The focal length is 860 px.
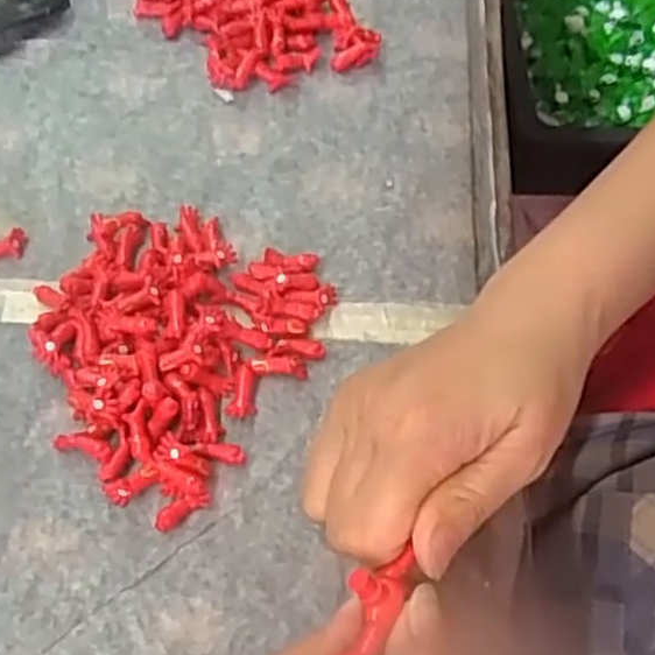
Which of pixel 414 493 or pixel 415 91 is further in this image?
pixel 415 91

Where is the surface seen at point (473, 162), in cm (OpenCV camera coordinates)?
(6.4, -7.3, 40.2)

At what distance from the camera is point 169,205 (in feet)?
1.21

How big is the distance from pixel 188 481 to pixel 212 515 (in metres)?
0.02

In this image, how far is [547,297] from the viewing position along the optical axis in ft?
1.02

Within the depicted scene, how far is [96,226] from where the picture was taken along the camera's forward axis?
35.3 centimetres

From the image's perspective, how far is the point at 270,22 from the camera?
1.347 ft

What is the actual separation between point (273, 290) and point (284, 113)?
0.327 feet

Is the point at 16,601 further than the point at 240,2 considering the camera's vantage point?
No

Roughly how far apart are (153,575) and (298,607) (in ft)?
0.17

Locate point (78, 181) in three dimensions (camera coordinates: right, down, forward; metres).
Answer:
(-0.109, -0.064, 0.372)

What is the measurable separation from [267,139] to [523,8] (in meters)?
0.48

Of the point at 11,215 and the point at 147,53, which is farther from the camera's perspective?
the point at 147,53

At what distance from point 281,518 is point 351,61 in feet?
0.73

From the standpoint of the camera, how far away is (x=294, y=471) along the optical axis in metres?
0.32

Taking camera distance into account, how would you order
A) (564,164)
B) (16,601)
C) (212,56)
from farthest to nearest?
(564,164), (212,56), (16,601)

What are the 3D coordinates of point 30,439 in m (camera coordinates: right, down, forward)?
(-0.112, 0.042, 0.312)

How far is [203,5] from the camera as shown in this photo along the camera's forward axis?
1.367 ft

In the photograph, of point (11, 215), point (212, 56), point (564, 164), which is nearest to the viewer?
point (11, 215)

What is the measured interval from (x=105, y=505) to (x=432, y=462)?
12.1 centimetres

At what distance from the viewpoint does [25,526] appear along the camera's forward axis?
296 mm

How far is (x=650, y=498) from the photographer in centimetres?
39.1

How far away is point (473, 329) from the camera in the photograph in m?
0.31
